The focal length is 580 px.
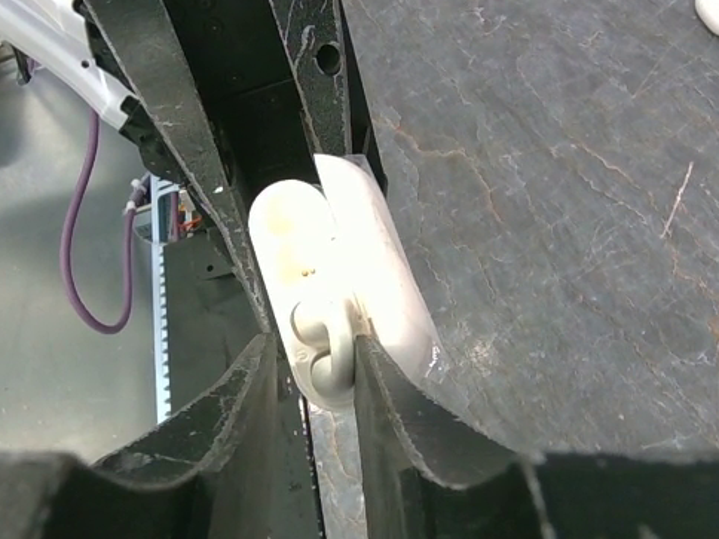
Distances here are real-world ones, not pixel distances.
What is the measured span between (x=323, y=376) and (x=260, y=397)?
4.9cm

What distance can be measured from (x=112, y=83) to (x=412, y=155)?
0.836 feet

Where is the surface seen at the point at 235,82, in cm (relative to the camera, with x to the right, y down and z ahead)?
(-4.3, -6.5, 19.8)

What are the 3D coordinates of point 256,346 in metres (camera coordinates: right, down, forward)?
(-0.024, 0.018, 0.136)

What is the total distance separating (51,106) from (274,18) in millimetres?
595

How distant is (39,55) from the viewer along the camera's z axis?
39.1 cm

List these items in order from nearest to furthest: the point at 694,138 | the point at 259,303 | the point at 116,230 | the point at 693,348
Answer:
the point at 259,303, the point at 693,348, the point at 694,138, the point at 116,230

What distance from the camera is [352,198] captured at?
0.150m

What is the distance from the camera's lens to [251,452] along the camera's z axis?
0.093 m

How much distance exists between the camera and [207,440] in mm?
83

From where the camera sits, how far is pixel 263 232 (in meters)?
0.164

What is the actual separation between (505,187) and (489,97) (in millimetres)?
95

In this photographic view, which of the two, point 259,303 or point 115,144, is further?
point 115,144

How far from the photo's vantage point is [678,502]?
0.111ft

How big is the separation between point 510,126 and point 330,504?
1.125 feet

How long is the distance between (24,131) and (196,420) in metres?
0.704

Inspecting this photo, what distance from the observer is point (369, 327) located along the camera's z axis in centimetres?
14.5

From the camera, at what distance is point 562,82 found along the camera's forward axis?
1.689 ft

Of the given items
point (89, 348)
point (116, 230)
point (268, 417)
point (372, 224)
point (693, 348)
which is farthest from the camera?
point (116, 230)

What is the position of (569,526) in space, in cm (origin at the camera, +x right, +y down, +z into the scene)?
(1.2, 1.4, 3.3)

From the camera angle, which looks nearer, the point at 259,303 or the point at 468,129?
the point at 259,303

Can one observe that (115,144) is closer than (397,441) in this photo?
No

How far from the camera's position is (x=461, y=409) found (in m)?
0.429
